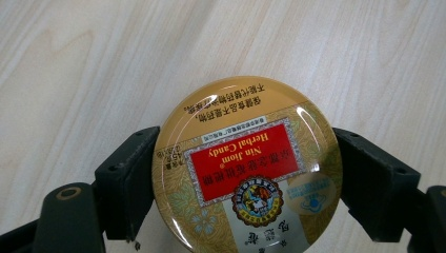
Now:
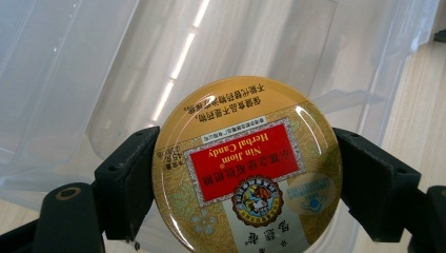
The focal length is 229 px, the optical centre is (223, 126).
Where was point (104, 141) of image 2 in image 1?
out of view
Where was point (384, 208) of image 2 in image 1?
on the gripper
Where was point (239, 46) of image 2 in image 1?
out of view
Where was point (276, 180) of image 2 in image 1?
moved
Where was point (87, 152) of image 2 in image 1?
out of view
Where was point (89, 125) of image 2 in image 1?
out of view
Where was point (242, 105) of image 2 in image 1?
moved
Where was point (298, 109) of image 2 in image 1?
moved
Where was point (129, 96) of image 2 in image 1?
out of view
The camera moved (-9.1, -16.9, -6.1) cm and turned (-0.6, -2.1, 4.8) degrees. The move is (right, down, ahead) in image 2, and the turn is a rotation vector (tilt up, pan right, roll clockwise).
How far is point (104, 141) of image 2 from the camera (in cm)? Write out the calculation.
Same point in image 1: out of view, so can't triangulate
Estimated depth ≈ 20.4 cm
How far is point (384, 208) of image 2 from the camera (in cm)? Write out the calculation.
Same point in image 1: it moves with the camera, so can't triangulate
Estimated depth ≈ 6.8 cm
